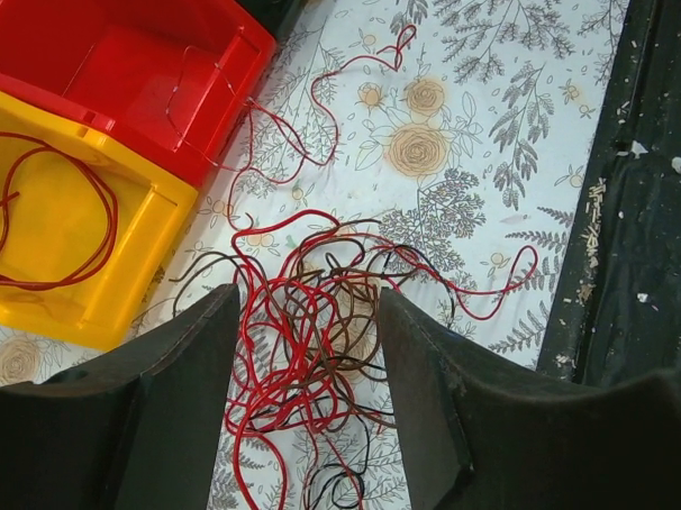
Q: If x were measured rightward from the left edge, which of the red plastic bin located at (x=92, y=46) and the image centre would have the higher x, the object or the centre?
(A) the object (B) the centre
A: B
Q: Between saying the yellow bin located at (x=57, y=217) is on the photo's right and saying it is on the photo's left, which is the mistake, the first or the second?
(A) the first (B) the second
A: A
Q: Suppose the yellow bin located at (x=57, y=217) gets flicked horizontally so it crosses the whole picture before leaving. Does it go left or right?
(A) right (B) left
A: A
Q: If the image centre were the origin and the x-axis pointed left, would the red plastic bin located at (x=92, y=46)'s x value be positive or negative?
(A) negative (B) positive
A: B
